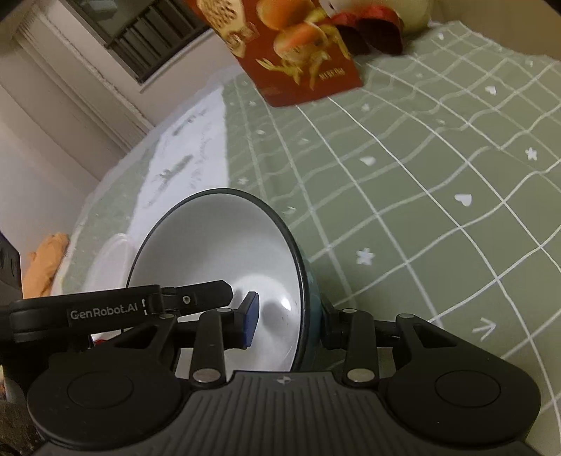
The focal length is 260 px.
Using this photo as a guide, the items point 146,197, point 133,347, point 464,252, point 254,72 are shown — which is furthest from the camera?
point 146,197

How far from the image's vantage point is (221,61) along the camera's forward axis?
5.449 ft

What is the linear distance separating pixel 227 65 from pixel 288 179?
193.0 cm

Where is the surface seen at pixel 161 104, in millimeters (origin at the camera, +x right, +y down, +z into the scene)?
(-1012, -1095, 1794)

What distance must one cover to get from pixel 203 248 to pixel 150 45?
7.434 ft

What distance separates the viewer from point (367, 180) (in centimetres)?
23.7

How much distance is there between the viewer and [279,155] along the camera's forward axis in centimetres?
34.6

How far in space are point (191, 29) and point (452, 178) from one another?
218.8 centimetres

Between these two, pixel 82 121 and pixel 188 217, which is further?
pixel 82 121

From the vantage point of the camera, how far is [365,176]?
9.48 inches

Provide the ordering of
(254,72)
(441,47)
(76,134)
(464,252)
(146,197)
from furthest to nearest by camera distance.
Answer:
1. (76,134)
2. (146,197)
3. (254,72)
4. (441,47)
5. (464,252)

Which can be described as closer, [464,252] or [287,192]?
[464,252]

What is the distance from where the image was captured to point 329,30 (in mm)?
297

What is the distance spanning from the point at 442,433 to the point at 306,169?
0.288 meters

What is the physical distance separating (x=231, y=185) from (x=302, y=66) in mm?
225

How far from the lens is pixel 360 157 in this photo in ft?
0.851

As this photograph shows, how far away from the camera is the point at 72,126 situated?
1.492 metres

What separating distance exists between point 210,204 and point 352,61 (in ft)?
1.115

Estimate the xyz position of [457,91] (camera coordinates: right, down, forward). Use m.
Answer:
(0.207, -0.173, 0.226)

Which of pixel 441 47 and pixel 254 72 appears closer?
pixel 441 47

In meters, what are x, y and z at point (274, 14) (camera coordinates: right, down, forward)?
(-0.014, -0.347, 0.300)

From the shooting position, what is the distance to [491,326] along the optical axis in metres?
0.116

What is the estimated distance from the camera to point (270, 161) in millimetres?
349
